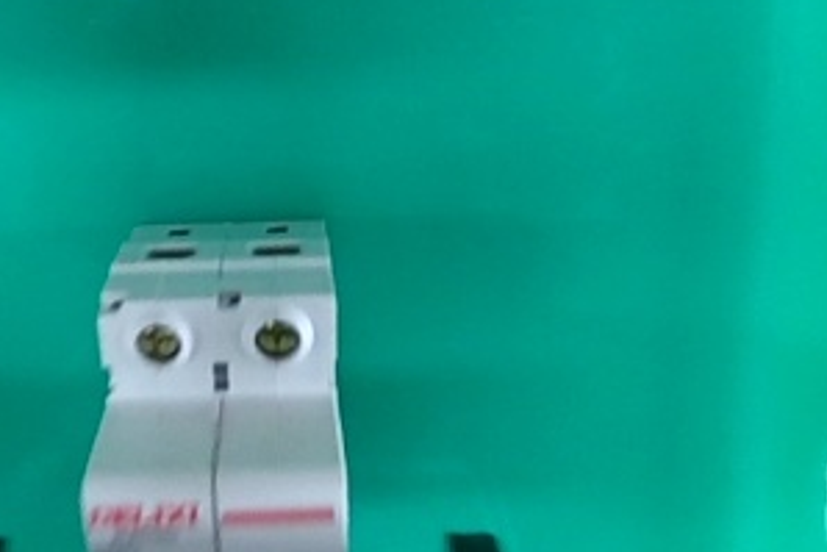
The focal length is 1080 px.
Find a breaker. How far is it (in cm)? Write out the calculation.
Location: (212, 503)
Opposite edges: (81, 506), (345, 499)
Apparent span = √((345 - 81)² + (506 - 499)²) = 264 px
Physical span ≈ 3.6 cm
Depth = focal length × physical span / apparent span = 1080 × 3.6 / 264 = 14.7 cm
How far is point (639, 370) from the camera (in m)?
0.21
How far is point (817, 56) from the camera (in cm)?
19.3
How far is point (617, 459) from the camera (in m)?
0.22
